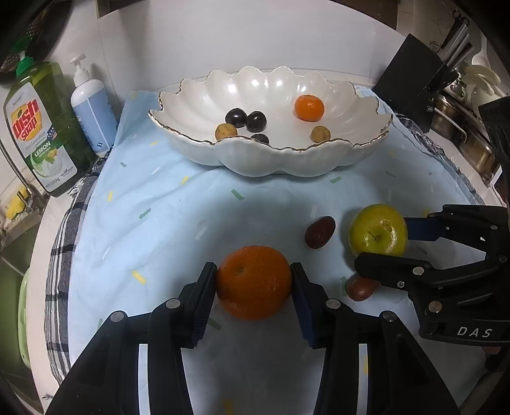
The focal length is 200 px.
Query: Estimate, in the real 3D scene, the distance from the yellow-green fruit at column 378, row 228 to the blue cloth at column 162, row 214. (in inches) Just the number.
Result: 6.8
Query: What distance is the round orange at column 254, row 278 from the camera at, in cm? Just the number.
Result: 9.9
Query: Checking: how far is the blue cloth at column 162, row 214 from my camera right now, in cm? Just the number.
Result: 16.4
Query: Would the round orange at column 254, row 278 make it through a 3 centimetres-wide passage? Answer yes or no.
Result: No.
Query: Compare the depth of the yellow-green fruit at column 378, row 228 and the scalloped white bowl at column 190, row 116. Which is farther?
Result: scalloped white bowl
